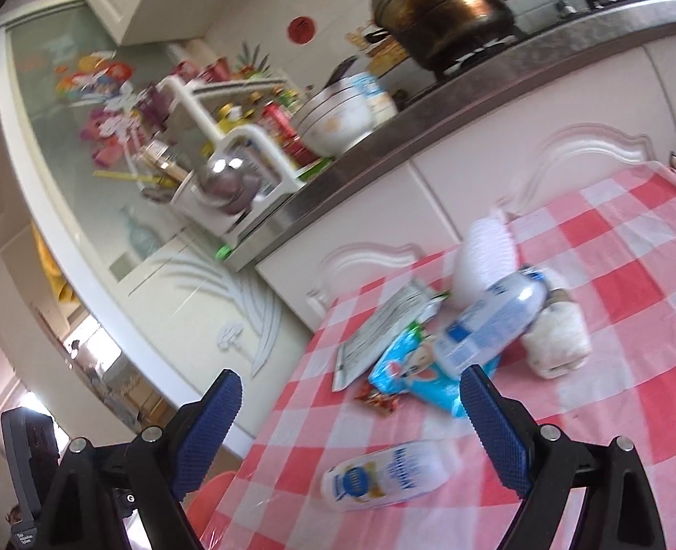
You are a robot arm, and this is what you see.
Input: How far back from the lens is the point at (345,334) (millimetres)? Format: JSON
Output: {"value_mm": 436}
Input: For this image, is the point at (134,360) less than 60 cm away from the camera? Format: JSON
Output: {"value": true}
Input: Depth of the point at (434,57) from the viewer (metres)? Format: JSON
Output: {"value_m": 0.422}
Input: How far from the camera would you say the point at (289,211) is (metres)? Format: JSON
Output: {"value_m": 0.484}
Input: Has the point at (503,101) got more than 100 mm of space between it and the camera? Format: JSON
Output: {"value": true}
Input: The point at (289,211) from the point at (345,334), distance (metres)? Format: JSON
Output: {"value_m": 0.219}
